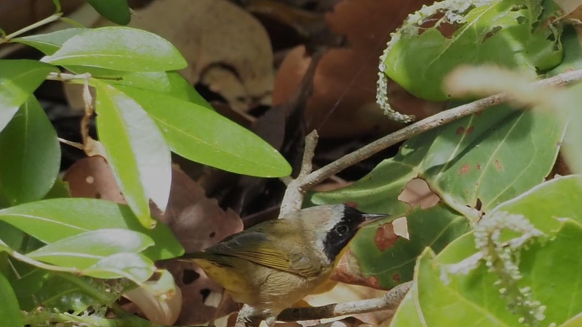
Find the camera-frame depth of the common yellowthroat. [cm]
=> About 58.5 cm.
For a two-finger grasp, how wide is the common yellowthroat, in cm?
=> About 4.8 cm across.
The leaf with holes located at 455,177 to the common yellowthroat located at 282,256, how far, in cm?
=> ~13.6 cm
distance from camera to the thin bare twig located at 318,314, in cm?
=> The depth is 48.3 cm.
